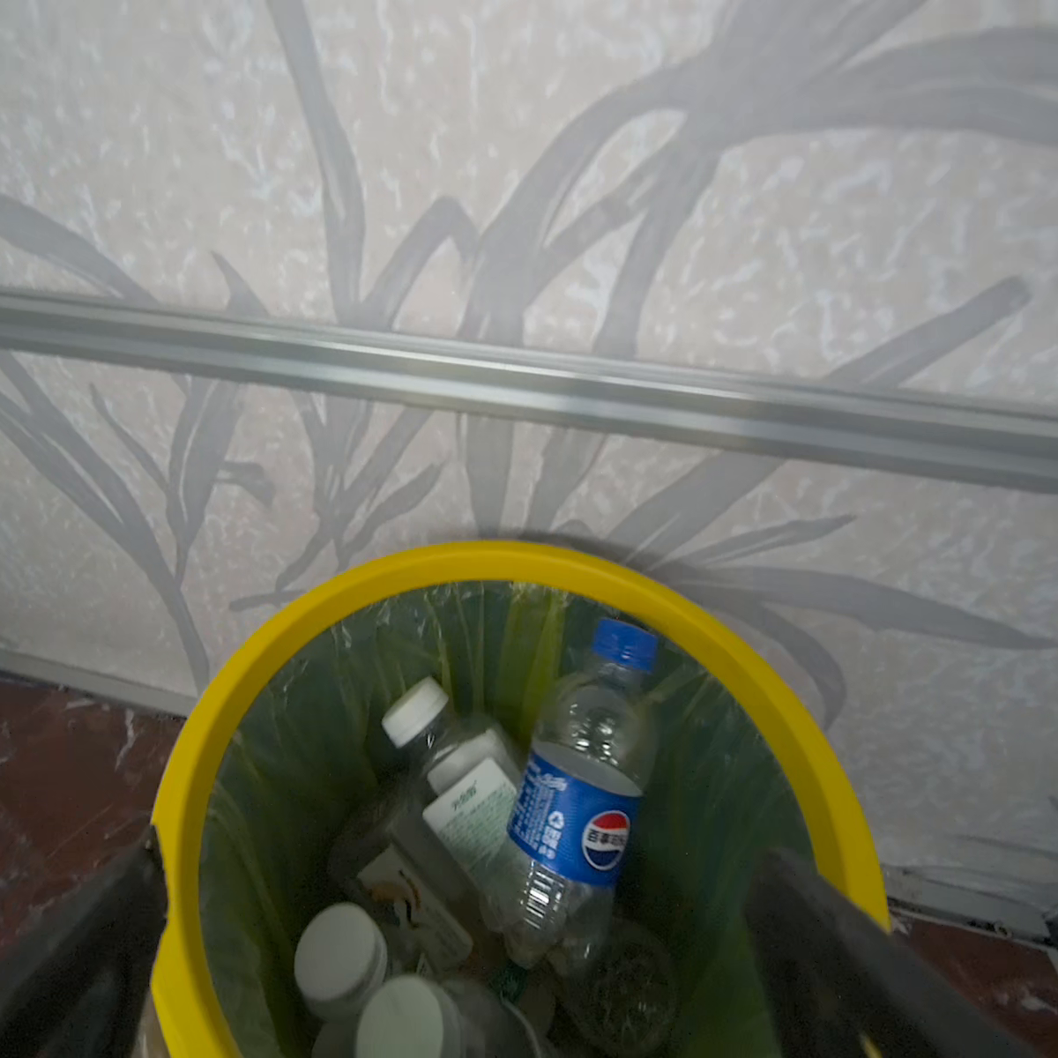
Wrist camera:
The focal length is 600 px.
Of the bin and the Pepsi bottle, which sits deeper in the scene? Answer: The bin.
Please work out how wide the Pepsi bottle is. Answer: About 5.4 centimetres.
